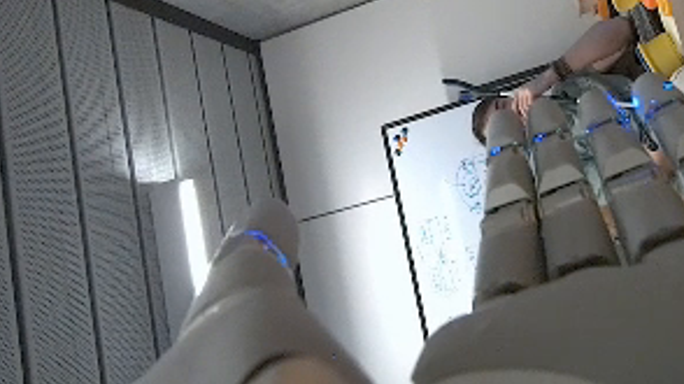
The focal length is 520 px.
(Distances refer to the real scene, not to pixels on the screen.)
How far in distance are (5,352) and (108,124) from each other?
69.6 centimetres

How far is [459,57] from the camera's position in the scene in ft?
7.76

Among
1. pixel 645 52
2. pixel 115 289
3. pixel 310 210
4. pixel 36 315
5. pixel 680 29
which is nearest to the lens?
pixel 680 29

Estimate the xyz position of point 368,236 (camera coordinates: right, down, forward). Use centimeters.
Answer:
(15.1, 19.0, 256.1)

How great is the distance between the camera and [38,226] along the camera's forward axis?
66.66 inches

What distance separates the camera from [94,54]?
1944 millimetres

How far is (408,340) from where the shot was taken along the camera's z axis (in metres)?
2.51

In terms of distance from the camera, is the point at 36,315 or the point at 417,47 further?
the point at 417,47

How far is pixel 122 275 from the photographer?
1893mm

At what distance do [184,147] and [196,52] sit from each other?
0.42 m

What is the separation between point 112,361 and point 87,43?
959 mm

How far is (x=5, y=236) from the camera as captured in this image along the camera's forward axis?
1.61 metres

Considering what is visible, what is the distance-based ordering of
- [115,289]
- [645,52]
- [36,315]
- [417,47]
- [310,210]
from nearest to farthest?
[645,52] → [36,315] → [115,289] → [417,47] → [310,210]

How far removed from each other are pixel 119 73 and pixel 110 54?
64 mm

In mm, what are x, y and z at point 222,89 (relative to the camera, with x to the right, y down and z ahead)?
(-516, -438, 2481)

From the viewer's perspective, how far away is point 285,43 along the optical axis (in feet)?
8.91

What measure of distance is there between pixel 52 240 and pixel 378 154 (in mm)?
1313

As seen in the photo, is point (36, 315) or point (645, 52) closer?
point (645, 52)

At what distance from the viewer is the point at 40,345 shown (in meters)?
1.65

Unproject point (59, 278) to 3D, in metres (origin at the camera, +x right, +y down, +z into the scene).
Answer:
(-0.781, 0.215, 1.724)

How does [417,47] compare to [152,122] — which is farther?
[417,47]

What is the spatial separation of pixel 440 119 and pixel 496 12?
0.64 metres

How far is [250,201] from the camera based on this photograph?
2.52 m
